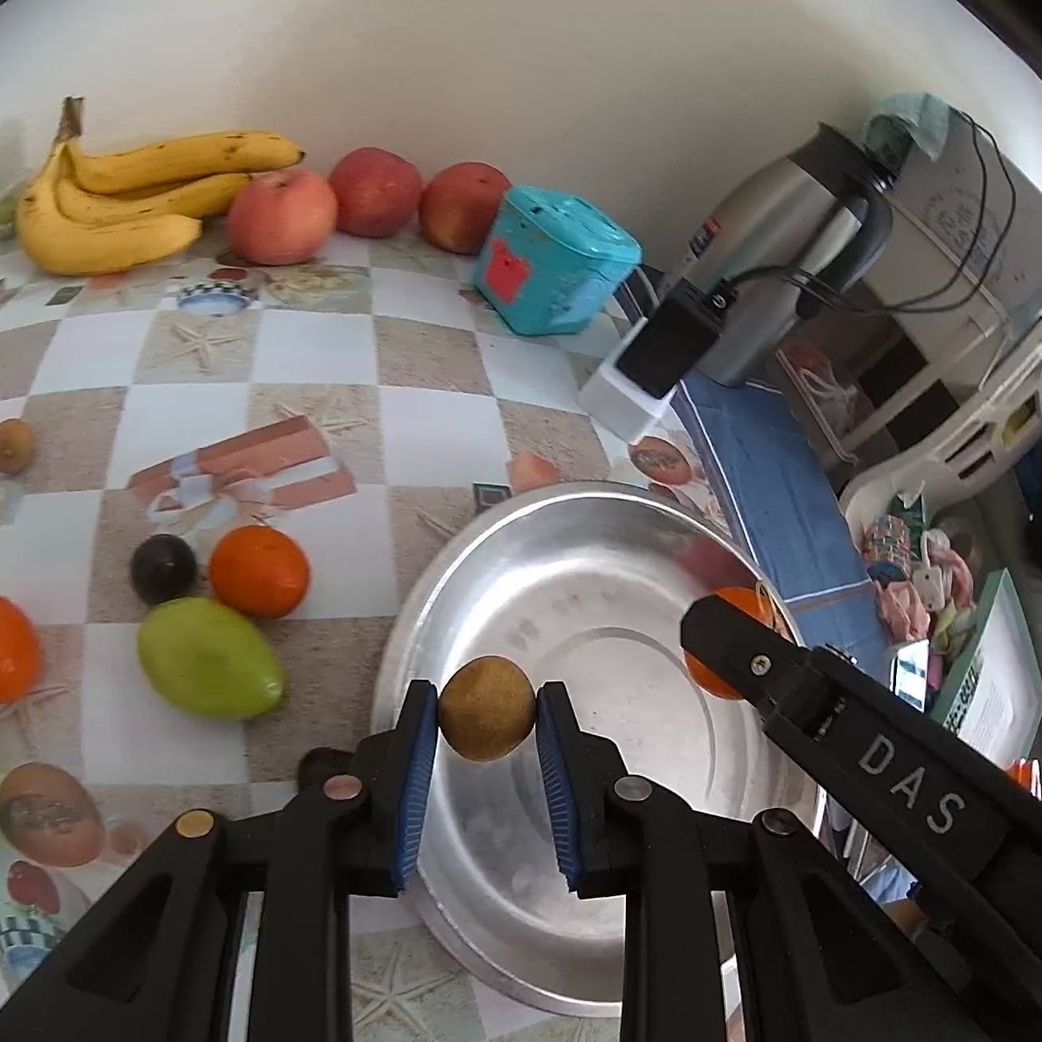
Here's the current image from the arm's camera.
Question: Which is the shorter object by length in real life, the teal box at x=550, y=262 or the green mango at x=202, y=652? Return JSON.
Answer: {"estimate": "green mango"}

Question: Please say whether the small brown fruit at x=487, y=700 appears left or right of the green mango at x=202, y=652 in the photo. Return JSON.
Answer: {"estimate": "right"}

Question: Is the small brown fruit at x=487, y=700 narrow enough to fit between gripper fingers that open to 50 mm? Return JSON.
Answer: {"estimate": true}

